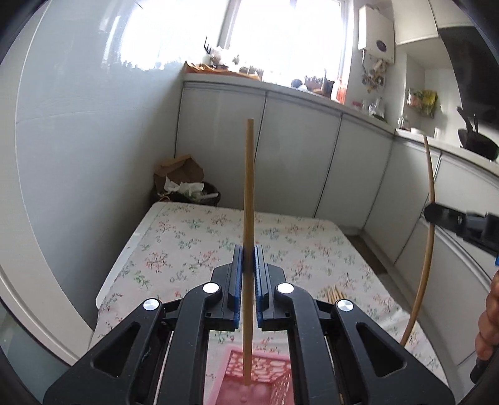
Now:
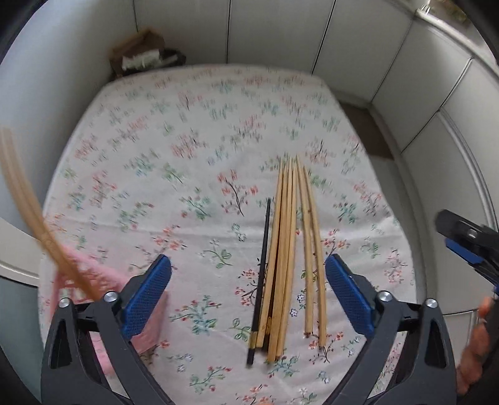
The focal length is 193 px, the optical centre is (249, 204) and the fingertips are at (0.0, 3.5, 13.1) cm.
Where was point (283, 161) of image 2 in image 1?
[328, 291]
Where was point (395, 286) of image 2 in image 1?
[415, 346]
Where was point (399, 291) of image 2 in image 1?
[417, 349]
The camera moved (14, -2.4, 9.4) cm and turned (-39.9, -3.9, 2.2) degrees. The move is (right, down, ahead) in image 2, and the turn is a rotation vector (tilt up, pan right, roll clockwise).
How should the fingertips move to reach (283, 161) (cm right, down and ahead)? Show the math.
Same point in image 1: (328, 291)
Lens distortion: too large to triangulate
Estimated depth ≈ 27.1 cm
Right of the camera ≈ 4.9 cm
Down from the camera ≈ -6.2 cm
Offset = (right, down, depth) - fingertips = (4.9, -6.2, 27.1) - (0.0, 3.5, 13.1) = (4.9, -9.7, 14.0) cm
Between the fingers? no
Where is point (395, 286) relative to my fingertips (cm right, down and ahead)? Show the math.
Same point in image 1: (415, 346)
Lens distortion: too large to triangulate
Estimated depth ≈ 19.8 cm
Right of the camera ≈ 21.1 cm
Down from the camera ≈ 11.9 cm
Offset = (right, down, depth) - fingertips = (21.1, 11.9, 19.8) - (0.0, 3.5, 13.1) = (21.1, 8.4, 6.7) cm
Between the fingers? no
